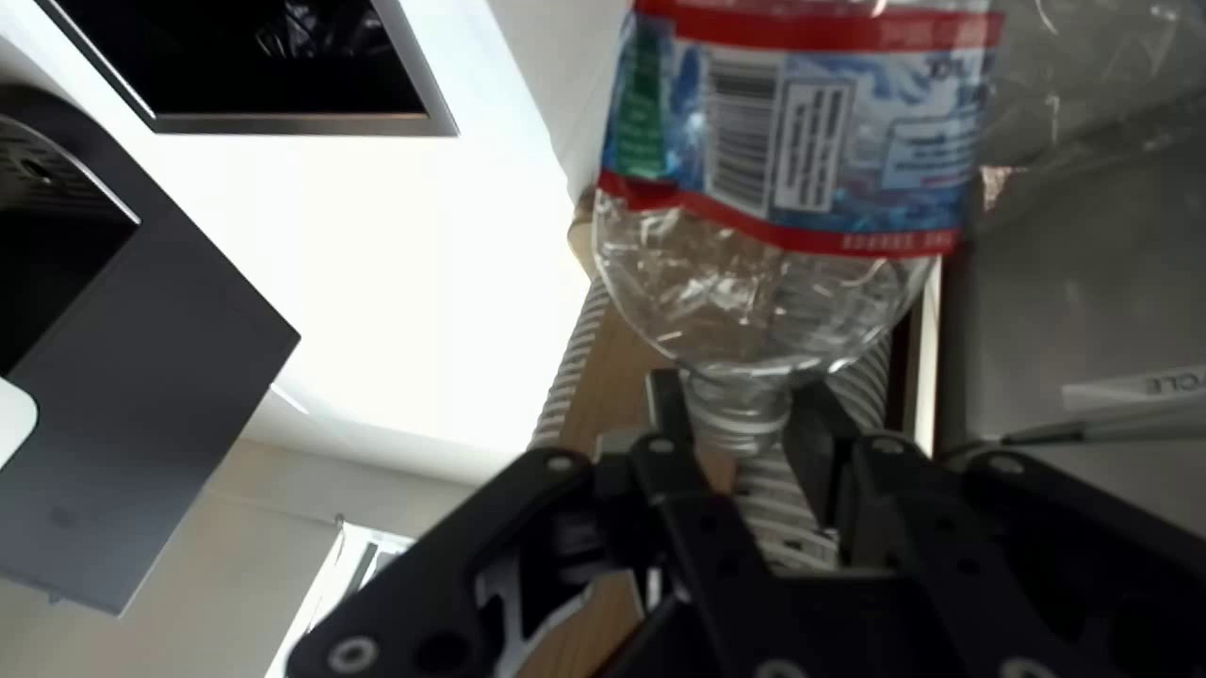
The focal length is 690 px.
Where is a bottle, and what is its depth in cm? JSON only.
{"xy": [797, 104], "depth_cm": 10.9}
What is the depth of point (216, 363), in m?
0.725
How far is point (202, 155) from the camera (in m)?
0.576
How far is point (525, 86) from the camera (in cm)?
41.6
